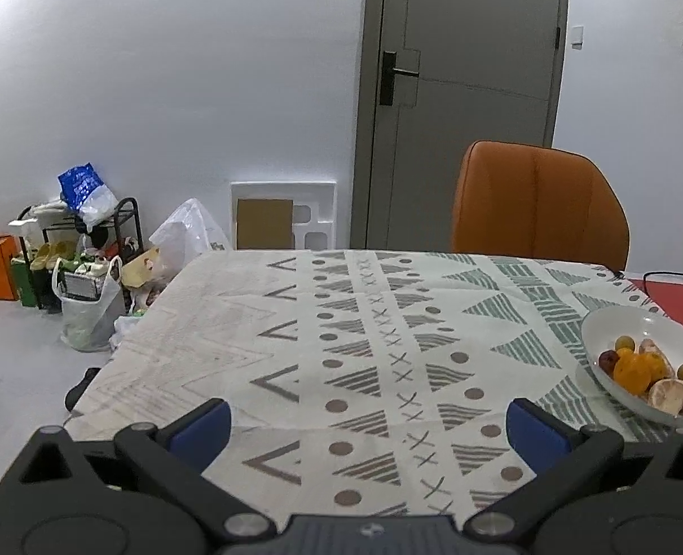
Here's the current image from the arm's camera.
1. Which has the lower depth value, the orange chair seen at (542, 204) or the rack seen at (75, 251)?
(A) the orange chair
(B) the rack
(A)
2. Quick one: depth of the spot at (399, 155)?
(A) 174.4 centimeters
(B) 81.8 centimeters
(A)
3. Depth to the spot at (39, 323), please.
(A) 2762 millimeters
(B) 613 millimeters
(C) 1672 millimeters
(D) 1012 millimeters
(C)
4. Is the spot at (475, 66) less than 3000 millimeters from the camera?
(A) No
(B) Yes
(B)
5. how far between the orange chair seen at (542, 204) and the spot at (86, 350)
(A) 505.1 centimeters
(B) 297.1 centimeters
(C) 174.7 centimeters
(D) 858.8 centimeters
(C)
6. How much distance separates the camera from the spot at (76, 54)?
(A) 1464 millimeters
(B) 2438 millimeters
(A)
